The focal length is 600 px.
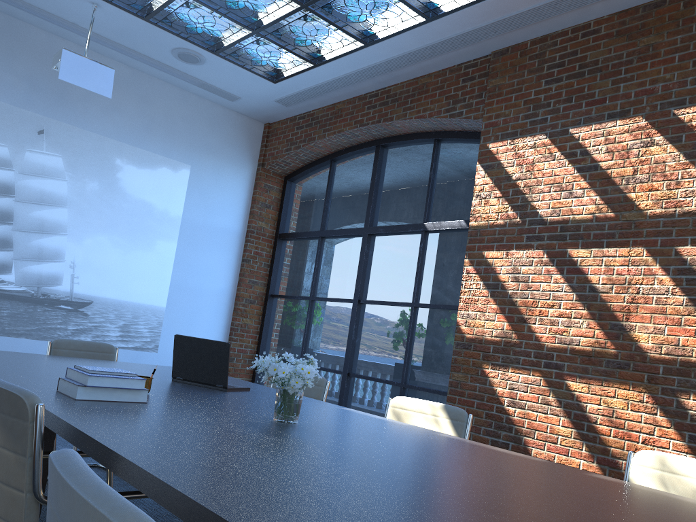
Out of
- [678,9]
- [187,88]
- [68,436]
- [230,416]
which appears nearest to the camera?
[68,436]

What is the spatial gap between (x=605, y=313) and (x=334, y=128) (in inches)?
158

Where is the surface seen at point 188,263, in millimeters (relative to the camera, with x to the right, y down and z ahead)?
(-1999, -272, 7555)

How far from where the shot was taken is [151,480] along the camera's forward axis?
1.39 m

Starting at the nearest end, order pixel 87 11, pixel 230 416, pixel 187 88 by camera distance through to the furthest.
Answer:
1. pixel 230 416
2. pixel 87 11
3. pixel 187 88

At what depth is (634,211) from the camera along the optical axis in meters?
4.26

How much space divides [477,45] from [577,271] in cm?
231

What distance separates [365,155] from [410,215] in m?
1.19

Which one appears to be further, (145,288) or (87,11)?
(145,288)

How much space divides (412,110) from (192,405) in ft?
14.5

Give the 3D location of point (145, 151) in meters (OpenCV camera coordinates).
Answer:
(-2.41, -1.59, 7.15)

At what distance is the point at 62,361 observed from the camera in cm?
384

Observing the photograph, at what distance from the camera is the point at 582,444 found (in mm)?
4234

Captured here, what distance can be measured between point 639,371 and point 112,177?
18.9ft

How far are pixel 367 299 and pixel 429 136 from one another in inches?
74.9

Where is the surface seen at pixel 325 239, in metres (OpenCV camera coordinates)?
(-0.29, -0.57, 7.59)

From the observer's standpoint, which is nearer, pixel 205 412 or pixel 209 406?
pixel 205 412

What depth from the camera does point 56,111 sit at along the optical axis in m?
6.49

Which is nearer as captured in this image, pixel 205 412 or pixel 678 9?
pixel 205 412

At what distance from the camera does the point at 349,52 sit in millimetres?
5911

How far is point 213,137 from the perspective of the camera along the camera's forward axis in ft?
25.4

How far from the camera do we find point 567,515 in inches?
63.4

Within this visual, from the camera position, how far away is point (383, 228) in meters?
6.74
